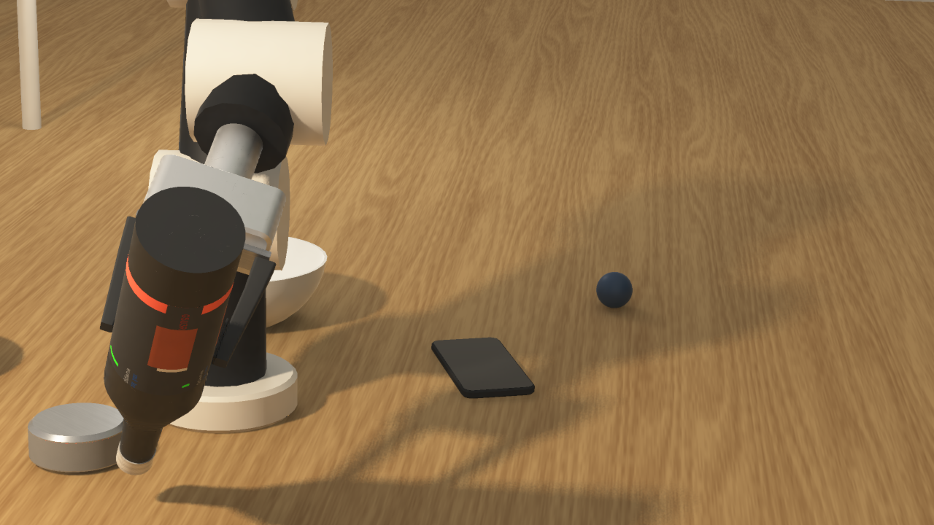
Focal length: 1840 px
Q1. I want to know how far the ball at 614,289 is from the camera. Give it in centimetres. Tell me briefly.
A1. Roughly 200 cm from the viewpoint.

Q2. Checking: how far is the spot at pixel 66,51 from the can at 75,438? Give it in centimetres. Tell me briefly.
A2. Roughly 195 cm.

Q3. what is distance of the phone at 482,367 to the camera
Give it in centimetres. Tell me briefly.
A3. That's 181 cm.

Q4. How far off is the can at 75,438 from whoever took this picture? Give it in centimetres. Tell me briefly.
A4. Maybe 155 cm.

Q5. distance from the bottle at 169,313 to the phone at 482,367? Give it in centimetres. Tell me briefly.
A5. approx 58 cm

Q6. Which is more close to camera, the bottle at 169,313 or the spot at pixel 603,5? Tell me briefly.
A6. That would be the bottle at 169,313.

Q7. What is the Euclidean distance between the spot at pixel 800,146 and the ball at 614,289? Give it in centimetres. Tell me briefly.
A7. I get 89 cm.

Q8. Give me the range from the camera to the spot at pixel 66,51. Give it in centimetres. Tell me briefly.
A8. 338 cm, roughly.

